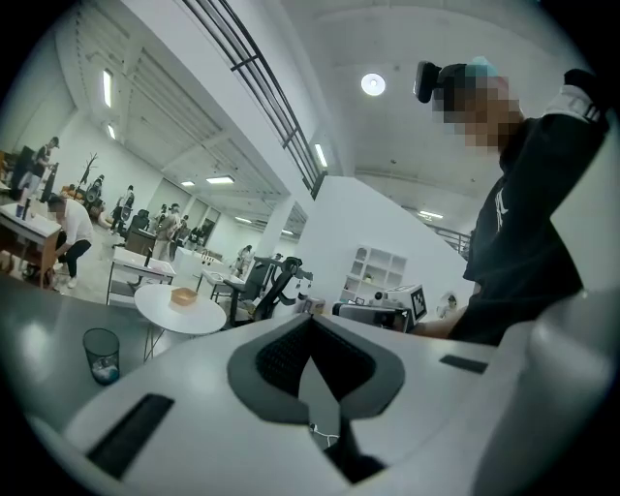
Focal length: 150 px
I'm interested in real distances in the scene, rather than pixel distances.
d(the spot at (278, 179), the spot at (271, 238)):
1.06 meters.
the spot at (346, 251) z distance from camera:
2.93 meters.
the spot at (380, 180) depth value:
5.67 meters.
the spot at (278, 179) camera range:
2.40 meters.
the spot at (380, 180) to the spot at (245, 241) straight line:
6.33 meters.
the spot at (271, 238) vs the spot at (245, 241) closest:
The spot at (271, 238).
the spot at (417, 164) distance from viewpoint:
4.06 meters.
